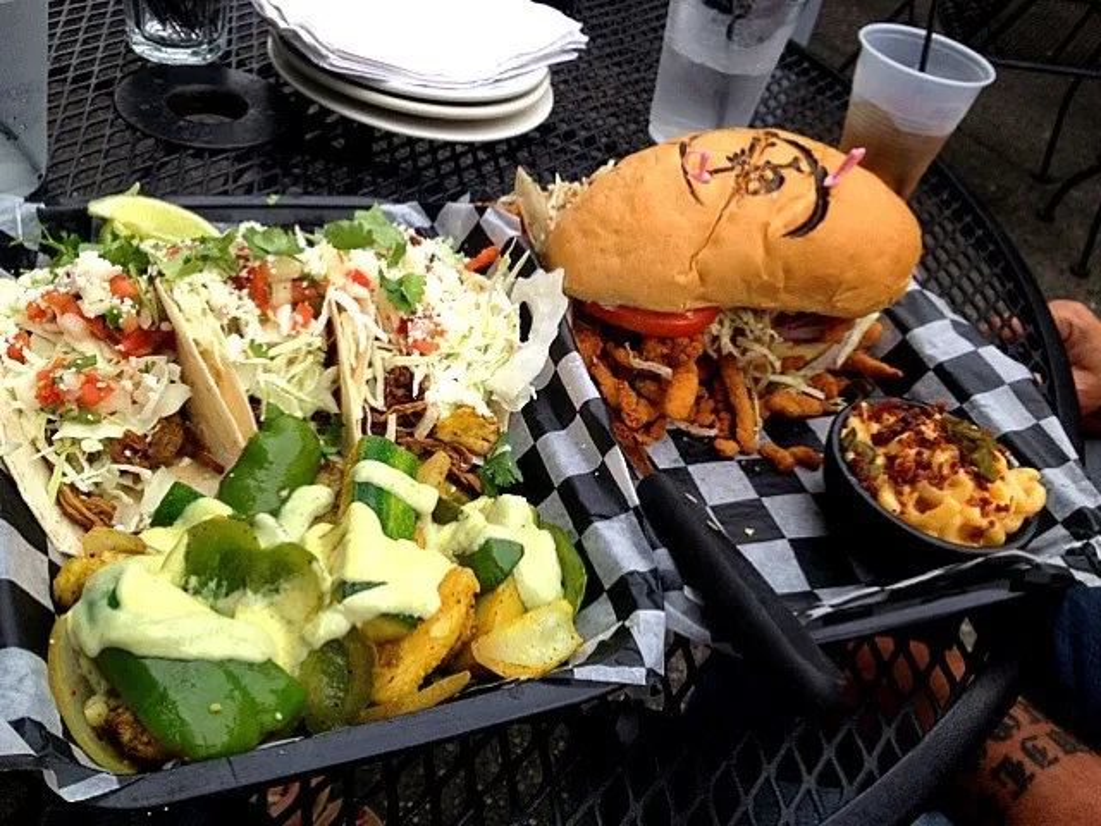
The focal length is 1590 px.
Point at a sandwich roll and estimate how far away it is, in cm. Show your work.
Position in the image: (738, 229)
Edge pixels: (522, 202), (917, 229)
Size in pixels = sqrt((917 - 522)**2 + (229 - 202)**2) = 396 px
True size ~ 19.5 cm
Depth = focal length * true size / size in pixels = 1590 * 19.5 / 396 = 78.3 cm
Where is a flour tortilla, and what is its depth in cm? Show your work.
Position in the image: (210, 391)
Edge pixels: (159, 283), (239, 455)
Size in pixels = sqrt((239 - 159)**2 + (455 - 283)**2) = 190 px
True size ~ 8.0 cm
Depth = focal length * true size / size in pixels = 1590 * 8.0 / 190 = 66.9 cm
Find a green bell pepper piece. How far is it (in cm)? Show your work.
Position in the image: (203, 701)
Edge pixels: (100, 671), (296, 715)
Size in pixels = sqrt((296 - 100)**2 + (715 - 671)**2) = 201 px
True size ~ 6.9 cm
Depth = focal length * true size / size in pixels = 1590 * 6.9 / 201 = 54.6 cm
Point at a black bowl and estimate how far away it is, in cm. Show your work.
Position in the image: (886, 527)
Edge pixels: (823, 472), (965, 561)
Size in pixels = sqrt((965 - 823)**2 + (561 - 472)**2) = 168 px
True size ~ 7.7 cm
Depth = focal length * true size / size in pixels = 1590 * 7.7 / 168 = 72.9 cm
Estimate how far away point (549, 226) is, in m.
0.80
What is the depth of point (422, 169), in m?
0.86
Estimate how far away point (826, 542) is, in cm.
75.6
